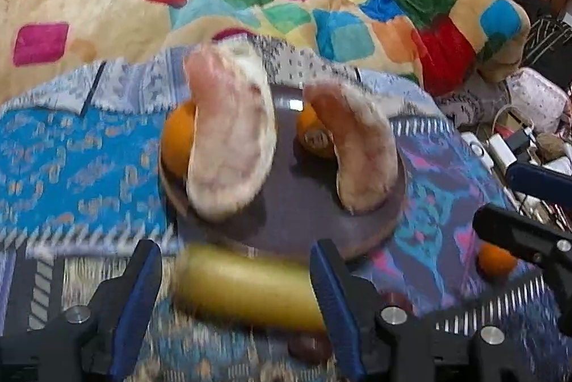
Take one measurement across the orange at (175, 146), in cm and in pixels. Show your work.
Actual size ≈ 4.8 cm
Edges: (170, 172), (184, 102)
Apparent size = √((184 − 170)² + (172 − 102)²) = 71 px
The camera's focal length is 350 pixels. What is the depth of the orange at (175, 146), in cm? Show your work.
Distance from the camera = focal length × actual size ÷ apparent size = 350 × 4.8 ÷ 71 = 23.7 cm
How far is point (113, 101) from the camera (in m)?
0.430
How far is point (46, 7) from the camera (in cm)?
49.1
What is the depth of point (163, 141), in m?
0.232
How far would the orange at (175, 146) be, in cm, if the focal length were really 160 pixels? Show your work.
Distance from the camera = focal length × actual size ÷ apparent size = 160 × 4.8 ÷ 71 = 10.8 cm
